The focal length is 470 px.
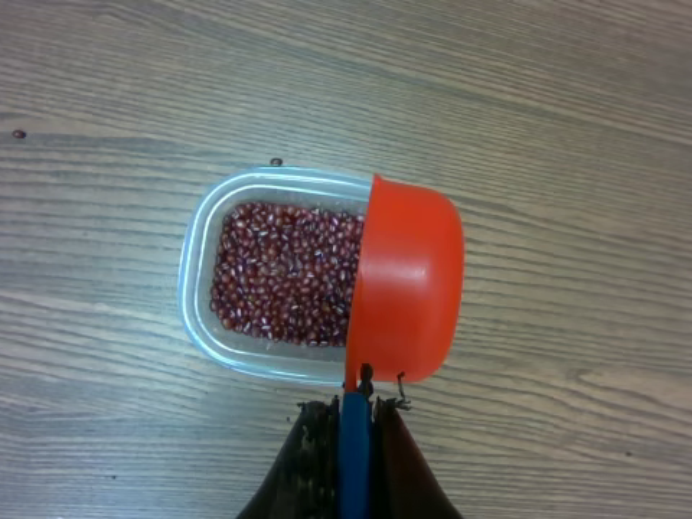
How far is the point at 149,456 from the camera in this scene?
12.70 inches

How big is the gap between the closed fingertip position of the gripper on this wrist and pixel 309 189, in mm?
199

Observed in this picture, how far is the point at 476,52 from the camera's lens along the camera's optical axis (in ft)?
1.213

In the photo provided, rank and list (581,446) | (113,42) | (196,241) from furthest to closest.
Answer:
(581,446), (113,42), (196,241)

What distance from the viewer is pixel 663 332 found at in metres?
0.377

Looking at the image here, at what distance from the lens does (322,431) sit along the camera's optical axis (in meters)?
0.076

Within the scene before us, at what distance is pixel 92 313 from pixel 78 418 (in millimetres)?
70

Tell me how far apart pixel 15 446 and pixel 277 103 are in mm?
292

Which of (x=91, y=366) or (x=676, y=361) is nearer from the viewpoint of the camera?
(x=91, y=366)

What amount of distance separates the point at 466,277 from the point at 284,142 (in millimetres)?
171

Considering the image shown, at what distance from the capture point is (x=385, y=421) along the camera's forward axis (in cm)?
8.0

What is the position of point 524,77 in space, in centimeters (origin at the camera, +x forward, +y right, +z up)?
(37.4, 14.6, 14.9)

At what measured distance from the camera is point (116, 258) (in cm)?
32.7

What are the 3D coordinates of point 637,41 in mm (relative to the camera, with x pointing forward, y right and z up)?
(390, 253, 189)

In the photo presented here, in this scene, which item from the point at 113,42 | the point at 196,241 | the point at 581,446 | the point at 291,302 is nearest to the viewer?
the point at 196,241

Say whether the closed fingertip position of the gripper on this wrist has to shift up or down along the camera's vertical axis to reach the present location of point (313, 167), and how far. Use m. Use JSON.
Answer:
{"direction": "up", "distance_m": 0.102}

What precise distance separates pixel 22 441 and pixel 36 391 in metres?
0.033

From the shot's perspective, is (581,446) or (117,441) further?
(581,446)

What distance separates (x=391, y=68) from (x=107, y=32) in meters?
0.206

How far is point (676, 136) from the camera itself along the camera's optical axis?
0.390 m

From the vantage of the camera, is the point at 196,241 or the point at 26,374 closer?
the point at 196,241

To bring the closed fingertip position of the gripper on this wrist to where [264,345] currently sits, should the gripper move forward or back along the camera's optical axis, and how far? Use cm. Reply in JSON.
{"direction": "forward", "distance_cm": 20.6}

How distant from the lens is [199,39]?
342mm

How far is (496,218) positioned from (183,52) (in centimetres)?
26.4

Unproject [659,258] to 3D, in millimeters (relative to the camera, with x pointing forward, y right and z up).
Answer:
(381, 264, 1)

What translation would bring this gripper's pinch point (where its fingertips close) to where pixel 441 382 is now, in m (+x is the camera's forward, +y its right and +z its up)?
(0.256, 0.069, -0.059)

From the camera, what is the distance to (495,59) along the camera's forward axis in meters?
0.371
